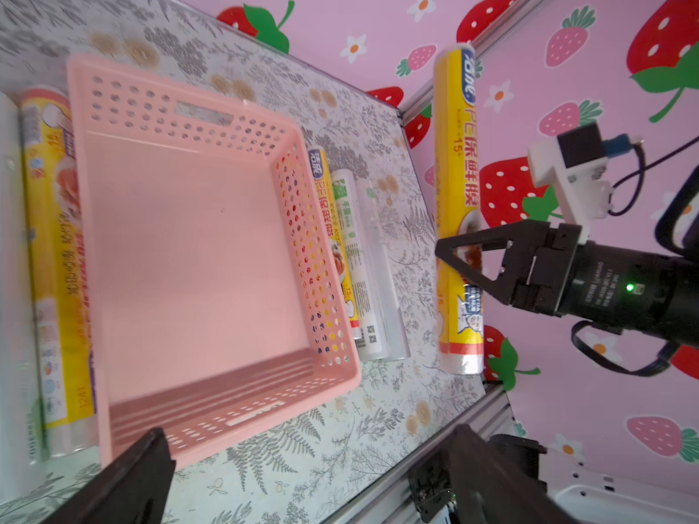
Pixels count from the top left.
(1) From where this photo was taken, how far away is the surface at (217,91)?
Solution: Approx. 43.2 cm
(2) Of the surface at (122,401) and the surface at (35,436), which has the smaller depth?
Solution: The surface at (35,436)
(3) The surface at (49,204) — depth?
Solution: Approx. 22.7 cm
(4) Quick one: depth of the surface at (220,187)?
Solution: Approx. 38.5 cm
(5) Depth reading at the surface at (48,66)?
Solution: Approx. 28.8 cm
